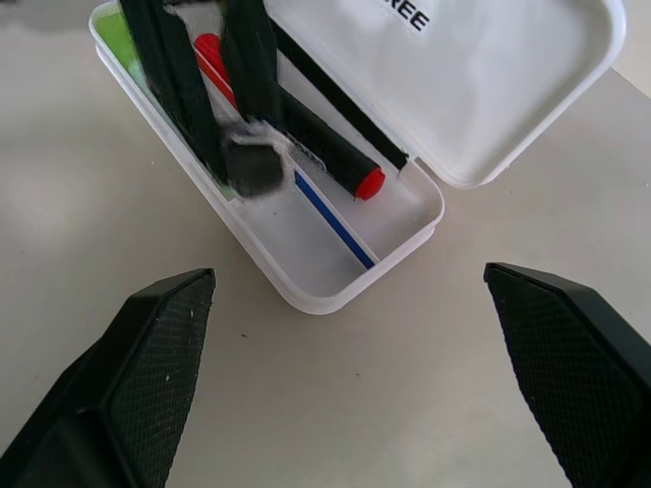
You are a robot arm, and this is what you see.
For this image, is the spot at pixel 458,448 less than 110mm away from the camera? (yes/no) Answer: no
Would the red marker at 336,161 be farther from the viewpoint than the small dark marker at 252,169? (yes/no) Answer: yes
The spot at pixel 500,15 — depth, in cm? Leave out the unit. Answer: 15
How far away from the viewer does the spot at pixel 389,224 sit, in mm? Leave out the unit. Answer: 200
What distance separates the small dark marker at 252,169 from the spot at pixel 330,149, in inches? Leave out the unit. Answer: 3
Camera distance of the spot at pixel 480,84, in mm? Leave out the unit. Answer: 169
